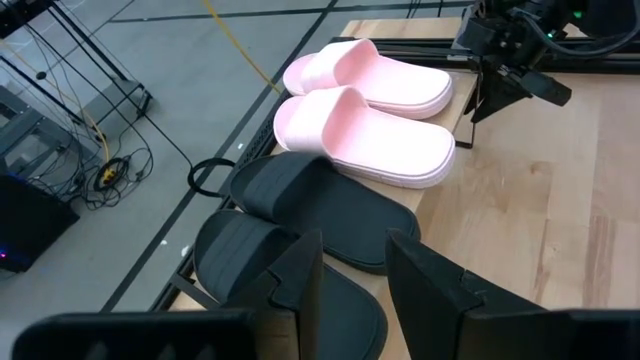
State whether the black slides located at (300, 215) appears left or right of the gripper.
left

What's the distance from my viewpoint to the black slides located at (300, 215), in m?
0.354

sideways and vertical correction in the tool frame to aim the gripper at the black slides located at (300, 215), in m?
left: 0.035, down: 0.098

